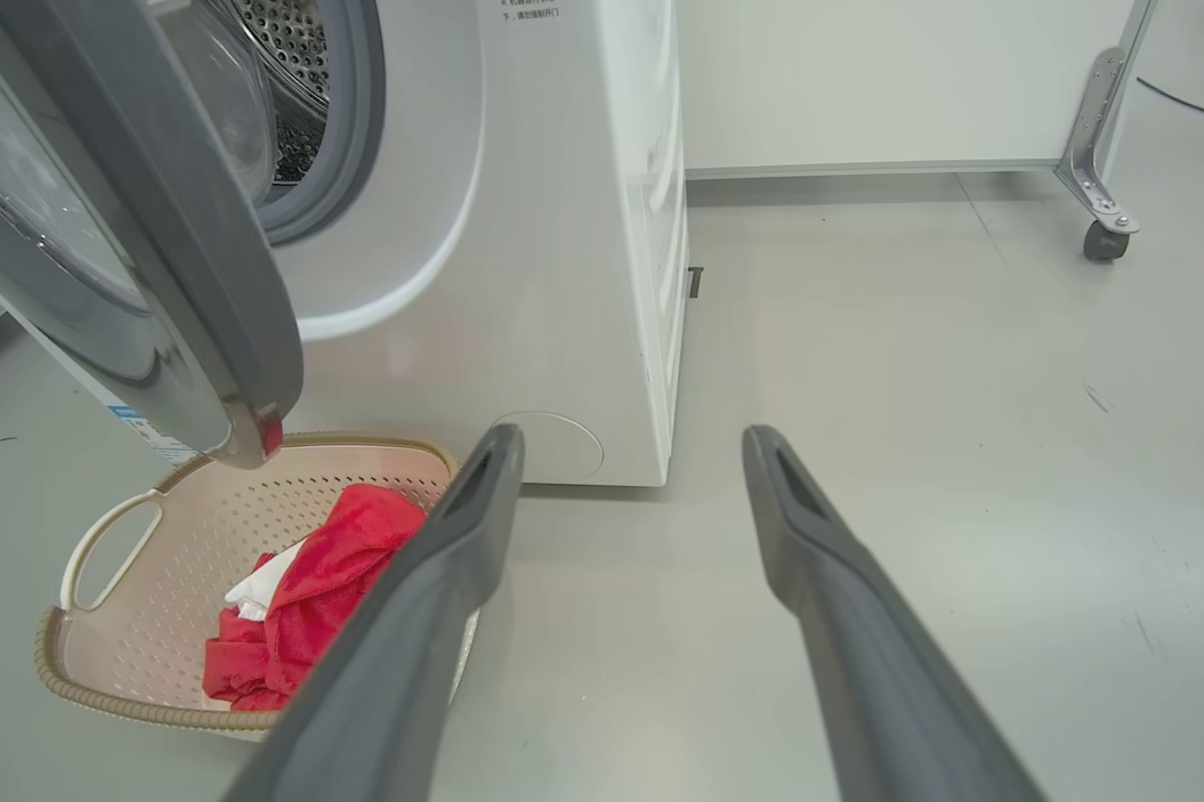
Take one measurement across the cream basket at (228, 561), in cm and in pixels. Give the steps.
Real size ≈ 24.3 cm
Edge pixels: (116, 714), (322, 434)
Size in pixels = √((322 - 116)² + (714 - 434)²) = 348 px
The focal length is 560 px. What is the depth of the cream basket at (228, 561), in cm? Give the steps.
Depth = focal length × real size / size in pixels = 560 × 24.3 / 348 = 39.1 cm
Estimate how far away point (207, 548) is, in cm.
50.2
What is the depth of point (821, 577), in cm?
7.9
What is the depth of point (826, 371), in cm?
67.9
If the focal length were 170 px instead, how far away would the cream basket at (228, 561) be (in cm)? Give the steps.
Depth = focal length × real size / size in pixels = 170 × 24.3 / 348 = 11.9 cm
